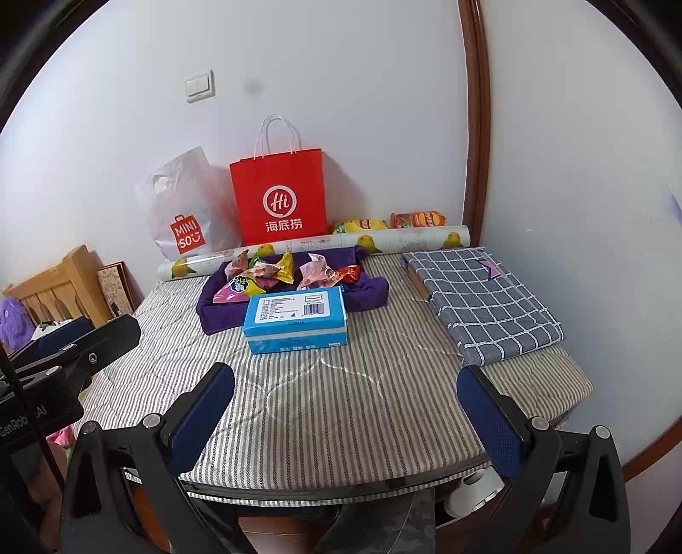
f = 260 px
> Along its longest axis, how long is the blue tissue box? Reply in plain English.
Measured end to end, the blue tissue box is approximately 154mm.
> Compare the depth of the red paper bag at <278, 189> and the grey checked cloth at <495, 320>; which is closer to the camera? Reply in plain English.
Between the red paper bag at <278, 189> and the grey checked cloth at <495, 320>, the one that comes first in depth is the grey checked cloth.
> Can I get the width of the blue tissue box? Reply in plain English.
For the blue tissue box, the width is 97mm.
